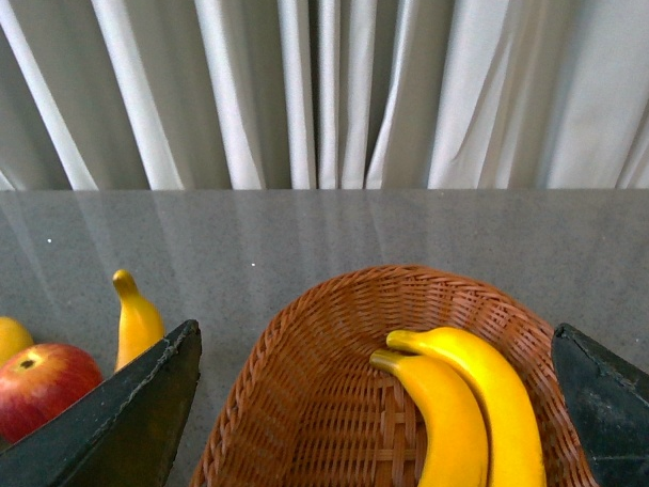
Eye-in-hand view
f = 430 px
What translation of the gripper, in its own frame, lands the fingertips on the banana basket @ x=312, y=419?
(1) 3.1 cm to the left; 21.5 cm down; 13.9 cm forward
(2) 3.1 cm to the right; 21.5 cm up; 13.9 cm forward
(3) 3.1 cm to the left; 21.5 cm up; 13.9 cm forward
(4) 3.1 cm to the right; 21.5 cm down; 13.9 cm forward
1
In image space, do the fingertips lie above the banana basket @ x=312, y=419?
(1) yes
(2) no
1
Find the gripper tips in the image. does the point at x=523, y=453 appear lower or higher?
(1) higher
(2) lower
2
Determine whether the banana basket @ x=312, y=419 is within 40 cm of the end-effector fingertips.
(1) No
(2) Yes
2
